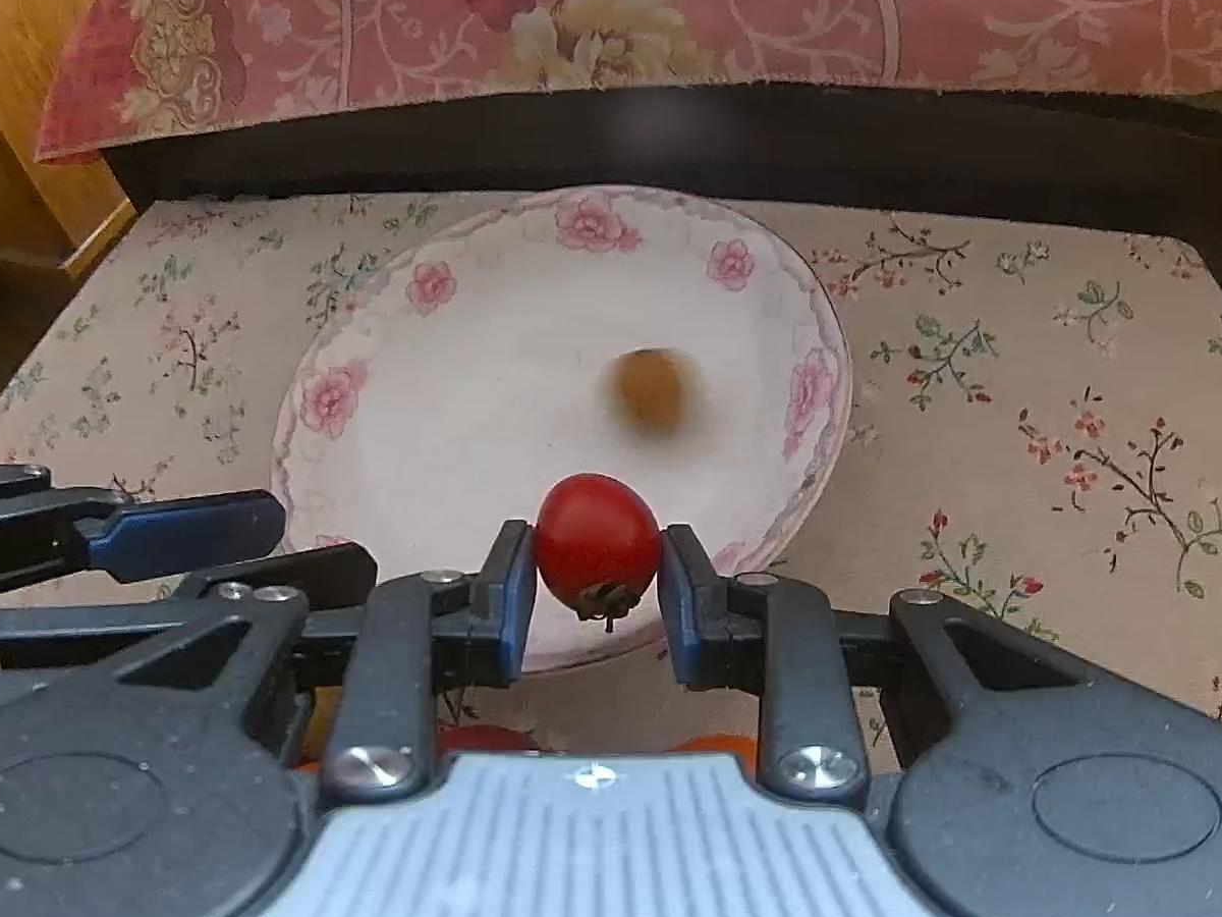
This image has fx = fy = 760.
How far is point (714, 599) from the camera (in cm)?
10.4
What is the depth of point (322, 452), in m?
0.241
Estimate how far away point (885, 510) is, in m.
0.207
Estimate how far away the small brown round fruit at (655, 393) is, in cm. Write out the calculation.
Physical size ≈ 2.8 cm
Endpoints: (609, 387), (690, 398)
Size in pixels = √((690 − 609)² + (398 − 387)²) = 82 px
Depth = focal length × physical size / size in pixels = 760 × 2.8 / 82 = 26.0 cm
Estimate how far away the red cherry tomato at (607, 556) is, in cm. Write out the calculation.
Physical size ≈ 2.5 cm
Endpoints: (543, 500), (647, 590)
Size in pixels = √((647 − 543)² + (590 − 500)²) = 138 px
Depth = focal length × physical size / size in pixels = 760 × 2.5 / 138 = 13.8 cm
